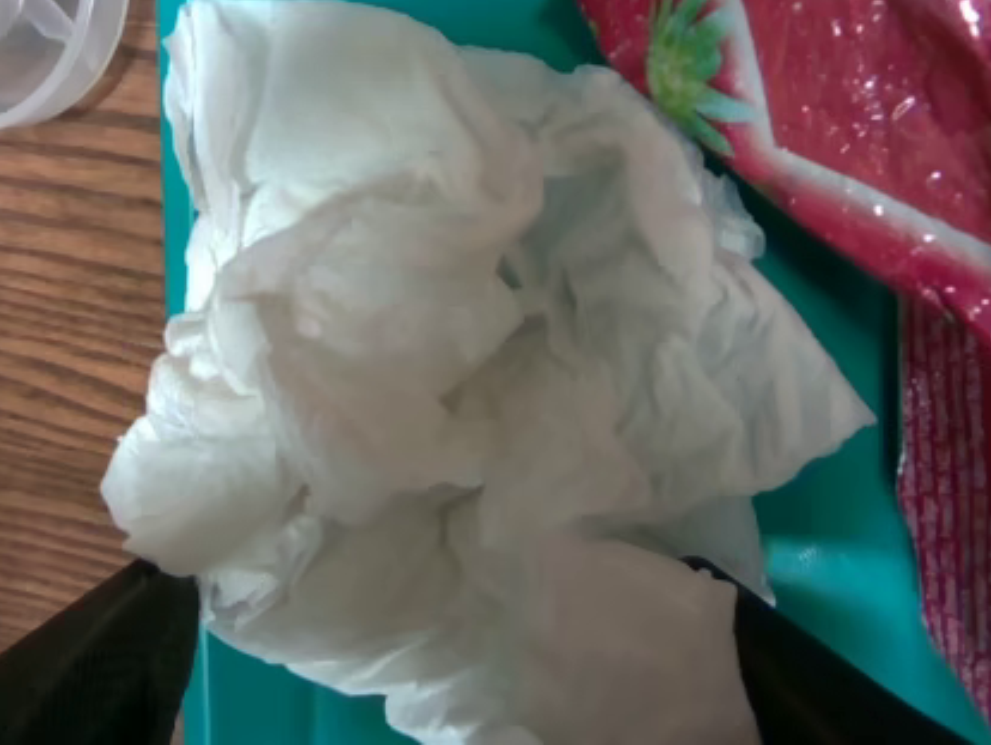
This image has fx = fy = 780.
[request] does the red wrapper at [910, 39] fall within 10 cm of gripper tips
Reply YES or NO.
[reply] YES
